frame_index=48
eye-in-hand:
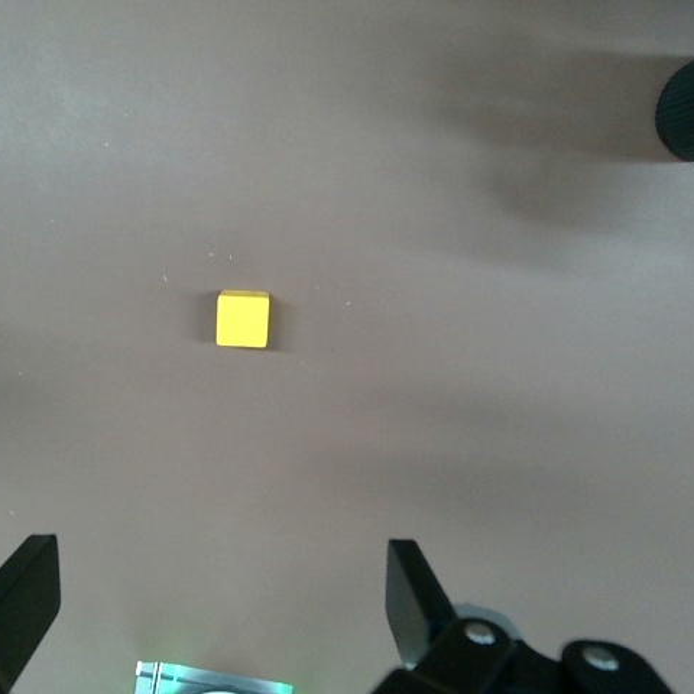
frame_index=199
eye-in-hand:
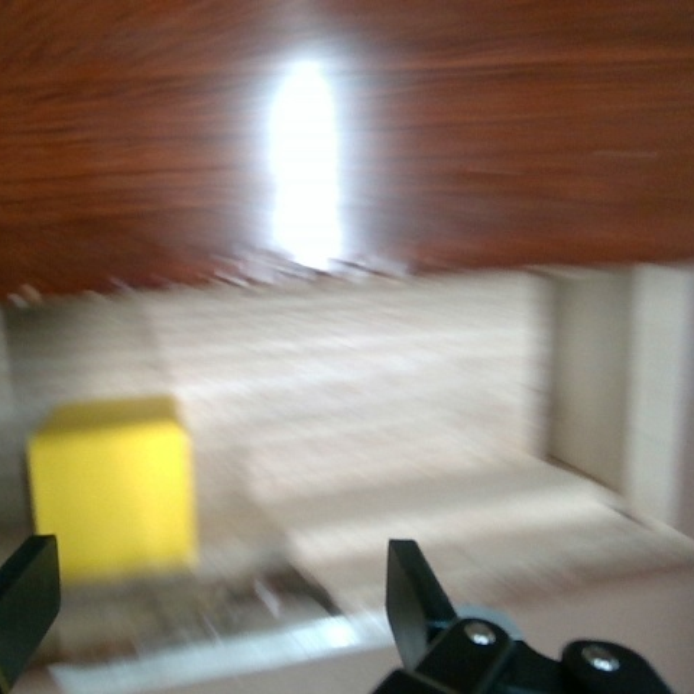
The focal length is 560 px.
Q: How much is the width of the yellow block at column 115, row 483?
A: I'd say 5.8 cm.
